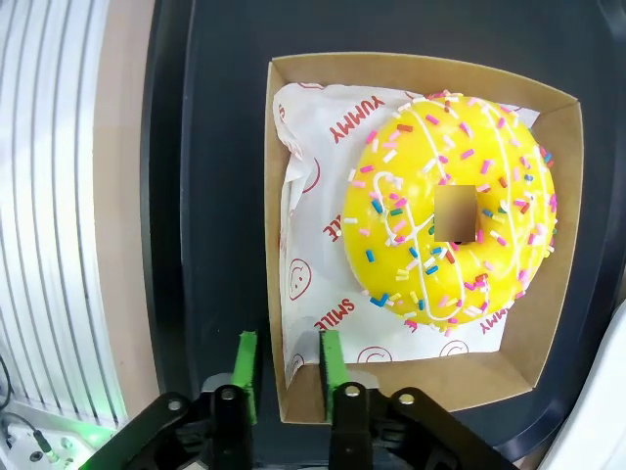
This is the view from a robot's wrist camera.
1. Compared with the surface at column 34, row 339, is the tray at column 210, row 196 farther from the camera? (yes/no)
No
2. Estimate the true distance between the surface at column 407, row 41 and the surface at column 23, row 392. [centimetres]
56.3 cm
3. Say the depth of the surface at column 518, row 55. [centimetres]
13.9 cm
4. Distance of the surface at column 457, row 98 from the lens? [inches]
4.2 in
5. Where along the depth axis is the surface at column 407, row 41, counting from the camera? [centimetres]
13.7 cm
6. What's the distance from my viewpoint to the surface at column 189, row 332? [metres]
0.164 m
